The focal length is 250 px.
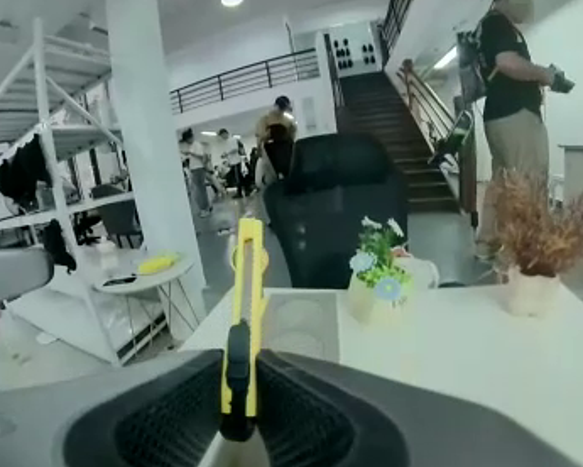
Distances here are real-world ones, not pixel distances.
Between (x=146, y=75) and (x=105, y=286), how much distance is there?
113.7 centimetres

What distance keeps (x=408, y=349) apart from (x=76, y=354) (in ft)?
6.48

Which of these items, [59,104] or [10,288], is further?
[59,104]

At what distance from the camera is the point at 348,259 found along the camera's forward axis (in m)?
0.87

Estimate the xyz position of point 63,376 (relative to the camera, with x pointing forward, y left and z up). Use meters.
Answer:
(1.079, 1.371, -0.931)

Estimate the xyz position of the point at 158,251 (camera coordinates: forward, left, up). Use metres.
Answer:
(1.356, 0.776, -0.110)

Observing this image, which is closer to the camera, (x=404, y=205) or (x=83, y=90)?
(x=404, y=205)

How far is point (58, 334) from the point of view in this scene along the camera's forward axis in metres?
1.28

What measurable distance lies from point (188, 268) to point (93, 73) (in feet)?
4.58

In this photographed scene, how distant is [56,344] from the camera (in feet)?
4.41

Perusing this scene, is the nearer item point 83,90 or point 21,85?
point 21,85

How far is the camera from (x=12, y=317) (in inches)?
63.48

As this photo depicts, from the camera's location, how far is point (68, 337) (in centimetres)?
124.9

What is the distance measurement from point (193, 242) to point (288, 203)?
0.93 m

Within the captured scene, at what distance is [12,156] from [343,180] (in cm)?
169.2

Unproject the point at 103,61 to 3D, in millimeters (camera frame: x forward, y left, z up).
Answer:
(1052, 1052, 1021)

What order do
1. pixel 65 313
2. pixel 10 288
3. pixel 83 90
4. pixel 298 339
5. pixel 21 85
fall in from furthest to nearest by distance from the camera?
pixel 65 313 → pixel 83 90 → pixel 21 85 → pixel 298 339 → pixel 10 288

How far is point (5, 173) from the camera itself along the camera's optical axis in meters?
0.85

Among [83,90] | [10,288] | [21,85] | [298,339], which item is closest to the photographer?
[10,288]

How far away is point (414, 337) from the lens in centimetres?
40.3

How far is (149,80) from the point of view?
3.699 feet

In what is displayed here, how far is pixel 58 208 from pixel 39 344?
4.663 feet

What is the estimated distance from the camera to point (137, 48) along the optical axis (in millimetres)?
1036
